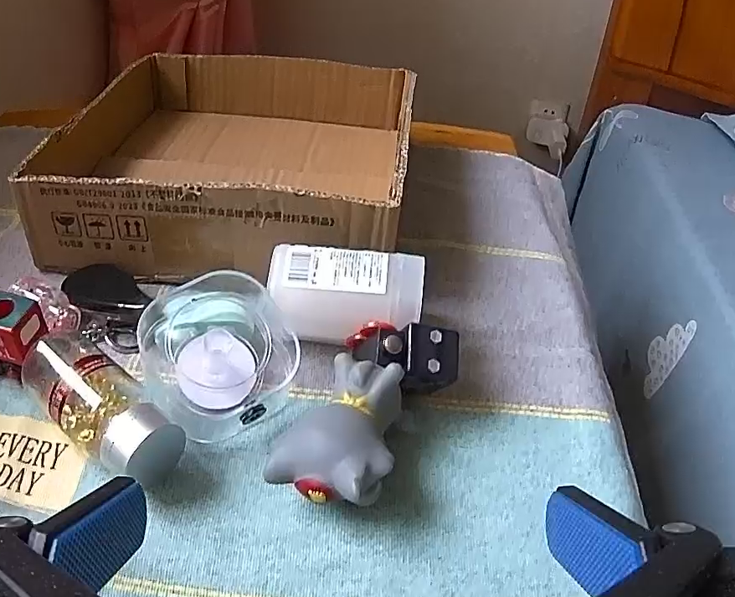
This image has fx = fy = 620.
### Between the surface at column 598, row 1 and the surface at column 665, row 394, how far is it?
~837 mm

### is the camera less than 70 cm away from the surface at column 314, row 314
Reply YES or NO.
YES

